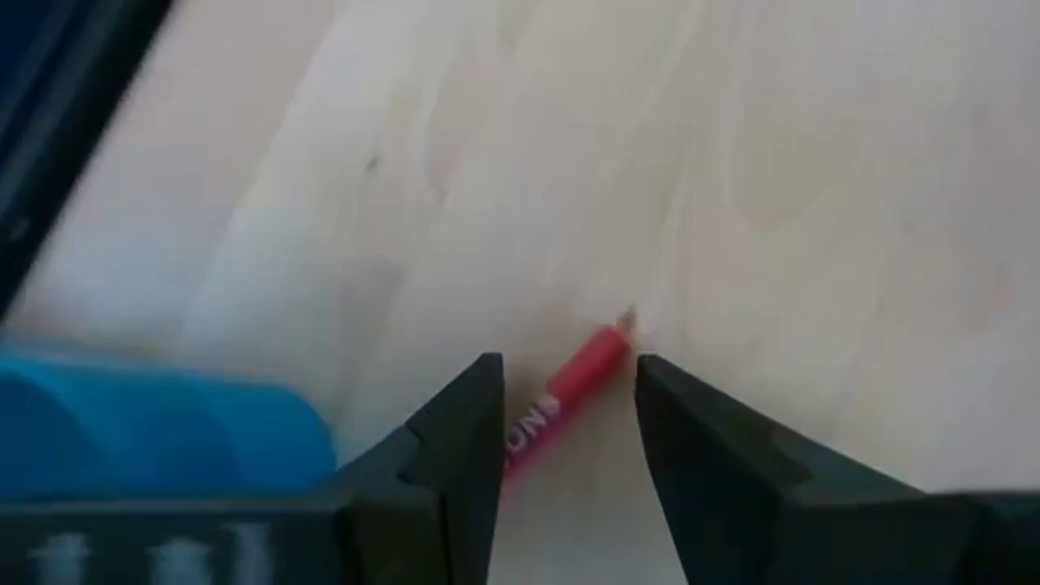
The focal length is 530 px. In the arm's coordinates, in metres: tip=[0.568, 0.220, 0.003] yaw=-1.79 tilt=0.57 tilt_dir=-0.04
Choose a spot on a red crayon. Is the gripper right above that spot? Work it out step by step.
Red crayon: at (579, 381)
Going straight down, the gripper lands at: (570, 378)
Offset right in the image ≈ 0.002 m
Offset up in the image ≈ -0.001 m
Image right, in the arm's axes = (cos(yaw), sin(yaw)) = (cos(-1.79), sin(-1.79)) = (-0.217, -0.976)
Image up, in the arm's axes = (-sin(yaw), cos(yaw)) = (0.976, -0.217)
Move = offset right × image right + offset up × image up = 0.002 × (-0.217, -0.976) + (-0.001) × (0.976, -0.217) = (-0.001, -0.002) m
Goal = tip + move = (0.568, 0.220) + (-0.001, -0.002) = (0.567, 0.218) m
Distance to move = √((-0.001)² + (-0.002)²) = 0.002 m
Lined up (within 0.02 m)? 0.002 < 0.02, so yes
